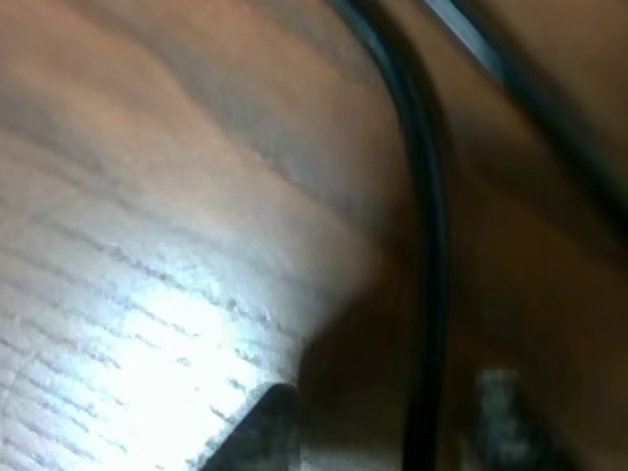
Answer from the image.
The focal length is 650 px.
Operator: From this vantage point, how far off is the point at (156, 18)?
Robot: 9.4 cm
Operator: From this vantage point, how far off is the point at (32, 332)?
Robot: 10.7 cm
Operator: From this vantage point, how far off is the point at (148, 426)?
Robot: 10.6 cm
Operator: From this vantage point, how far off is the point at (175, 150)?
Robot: 9.7 cm
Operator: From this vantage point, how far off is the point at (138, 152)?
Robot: 9.9 cm
